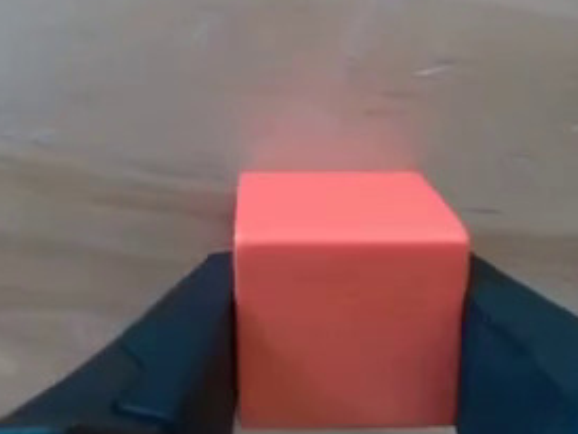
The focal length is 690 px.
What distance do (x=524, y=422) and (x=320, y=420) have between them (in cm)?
3.0

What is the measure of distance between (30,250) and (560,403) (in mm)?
95

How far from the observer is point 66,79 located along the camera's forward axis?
115 mm

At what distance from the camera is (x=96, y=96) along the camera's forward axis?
0.116 meters

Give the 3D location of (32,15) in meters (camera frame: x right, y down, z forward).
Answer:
(-0.043, -0.034, 0.111)

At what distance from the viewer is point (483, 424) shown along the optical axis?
0.275 feet

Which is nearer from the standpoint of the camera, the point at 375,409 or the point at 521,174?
the point at 375,409

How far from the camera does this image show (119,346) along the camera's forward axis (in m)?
0.074

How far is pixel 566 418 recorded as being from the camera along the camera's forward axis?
2.55 inches

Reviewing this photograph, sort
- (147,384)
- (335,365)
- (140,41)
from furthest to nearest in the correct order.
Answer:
1. (140,41)
2. (335,365)
3. (147,384)

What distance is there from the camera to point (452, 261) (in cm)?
8.9

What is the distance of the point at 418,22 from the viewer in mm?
113

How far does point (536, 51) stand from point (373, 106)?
0.095 feet

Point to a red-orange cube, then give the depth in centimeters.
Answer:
[346, 297], 9.0 centimeters

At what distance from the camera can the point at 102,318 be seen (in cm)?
13.2

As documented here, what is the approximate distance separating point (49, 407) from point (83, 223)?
2.64 inches

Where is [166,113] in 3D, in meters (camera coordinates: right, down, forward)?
(-0.021, -0.018, 0.118)

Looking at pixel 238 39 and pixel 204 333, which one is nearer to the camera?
pixel 204 333
